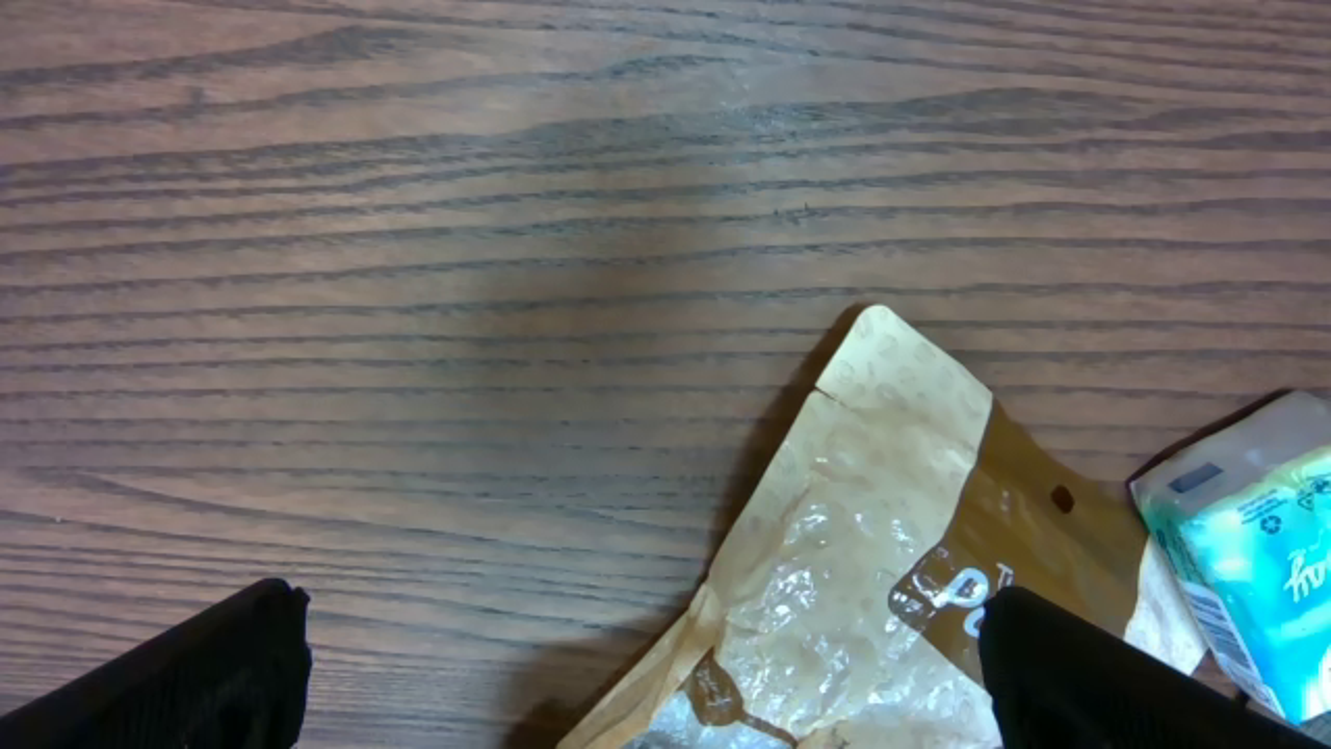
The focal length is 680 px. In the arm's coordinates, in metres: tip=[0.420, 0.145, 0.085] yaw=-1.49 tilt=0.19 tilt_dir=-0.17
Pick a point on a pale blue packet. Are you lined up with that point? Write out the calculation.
Pale blue packet: pixel (1232, 500)
Where the gripper would land: (645, 419)
Gap right in the picture ≈ 0.143 m
Gap up in the picture ≈ -0.013 m
Picture right, in the arm's axes = (cos(yaw), sin(yaw)) = (cos(-1.49), sin(-1.49)) = (0.081, -0.997)
Picture up, in the arm's axes = (-sin(yaw), cos(yaw)) = (0.997, 0.081)
Move = gap right * picture right + gap up * picture up = 0.143 * (0.081, -0.997) + (-0.013) * (0.997, 0.081) = (-0.001, -0.144) m
Goal = tip + move = (0.420, 0.145) + (-0.001, -0.144) = (0.419, 0.001) m
Length of the move = sqrt((-0.001)^2 + (-0.144)^2) = 0.144 m
Lined up (within 0.02 m)? 0.144 >= 0.02, so no
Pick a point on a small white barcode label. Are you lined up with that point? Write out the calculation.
Small white barcode label: pixel (1209, 606)
Where the gripper would land: (645, 419)
Gap right in the picture ≈ 0.151 m
Gap up in the picture ≈ -0.047 m
Picture right, in the arm's axes = (cos(yaw), sin(yaw)) = (cos(-1.49), sin(-1.49)) = (0.081, -0.997)
Picture up, in the arm's axes = (-sin(yaw), cos(yaw)) = (0.997, 0.081)
Move = gap right * picture right + gap up * picture up = 0.151 * (0.081, -0.997) + (-0.047) * (0.997, 0.081) = (-0.035, -0.154) m
Goal = tip + move = (0.420, 0.145) + (-0.035, -0.154) = (0.385, -0.009) m
Length of the move = sqrt((-0.035)^2 + (-0.154)^2) = 0.158 m
Lined up (within 0.02 m)? 0.158 >= 0.02, so no
